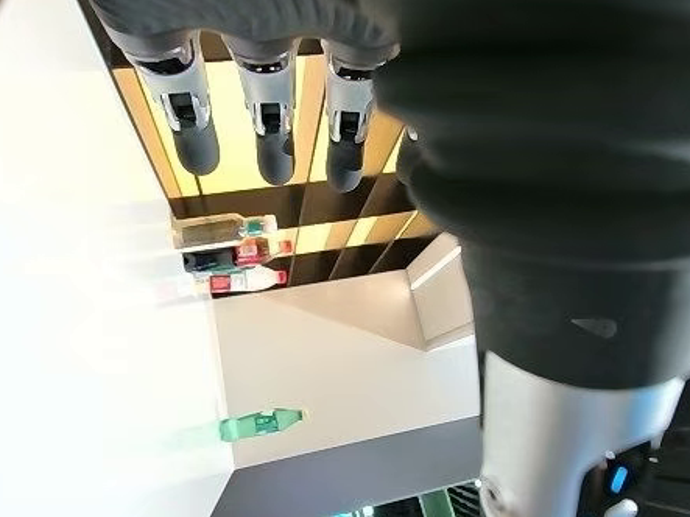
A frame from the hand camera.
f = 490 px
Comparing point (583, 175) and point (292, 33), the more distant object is point (292, 33).
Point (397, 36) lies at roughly 64 millimeters from the camera.
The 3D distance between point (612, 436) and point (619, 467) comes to 8 millimeters.
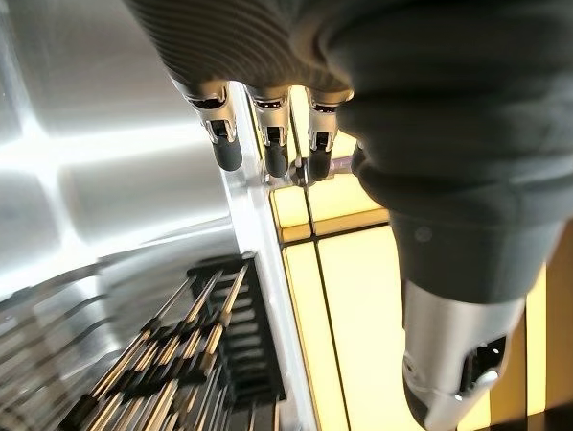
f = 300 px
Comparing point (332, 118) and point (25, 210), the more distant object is point (25, 210).
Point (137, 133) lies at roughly 372 millimeters from the camera.
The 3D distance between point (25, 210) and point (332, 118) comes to 352 millimeters.
